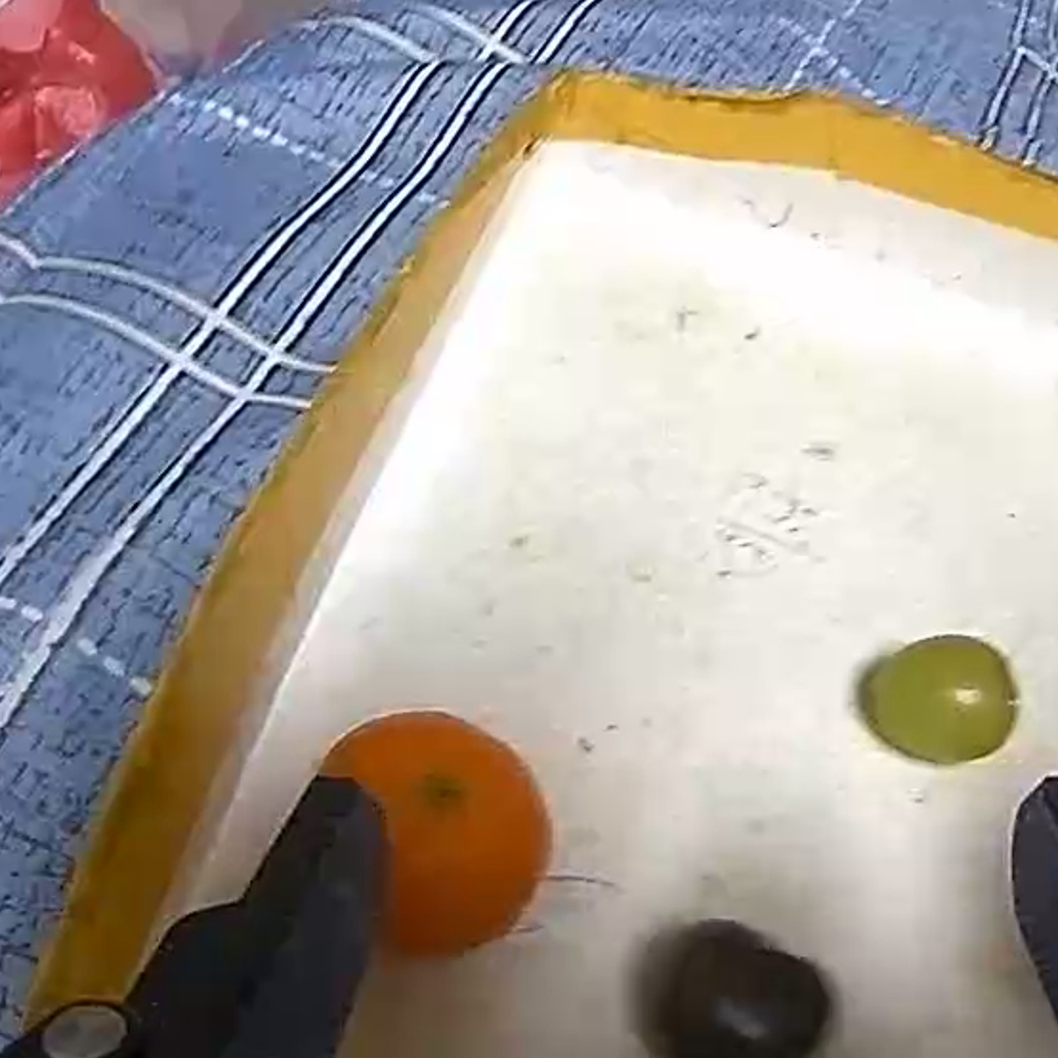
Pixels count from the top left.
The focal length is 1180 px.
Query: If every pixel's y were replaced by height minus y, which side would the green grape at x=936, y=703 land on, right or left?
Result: Right.
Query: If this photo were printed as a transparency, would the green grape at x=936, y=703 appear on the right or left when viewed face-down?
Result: Left.
